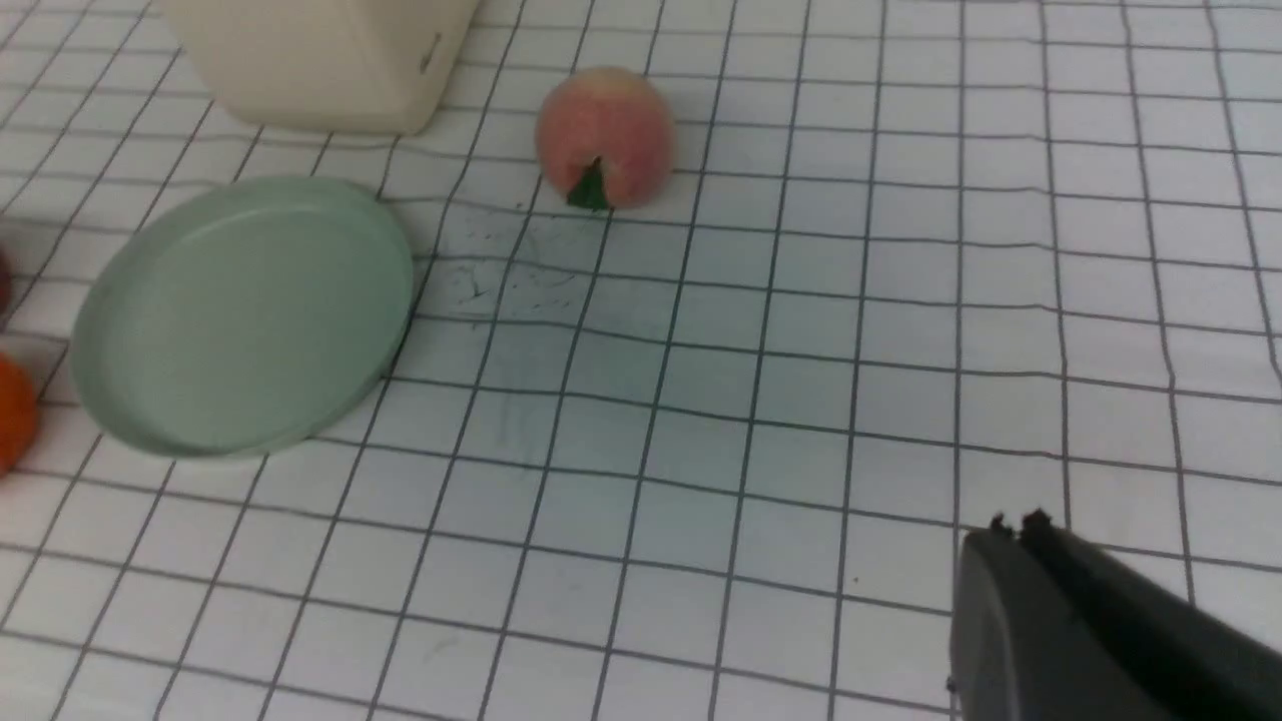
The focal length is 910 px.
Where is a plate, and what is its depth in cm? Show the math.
Location: (241, 314)
Endpoints: (72, 378), (415, 263)
Size in pixels = sqrt((415 - 72)^2 + (378 - 263)^2) = 362 px
Physical size ≈ 19.0 cm
Depth = focal length * physical size / size in pixels = 910 * 19.0 / 362 = 47.8 cm
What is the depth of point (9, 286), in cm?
53.5
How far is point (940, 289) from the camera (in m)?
0.471
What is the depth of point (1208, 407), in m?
0.419
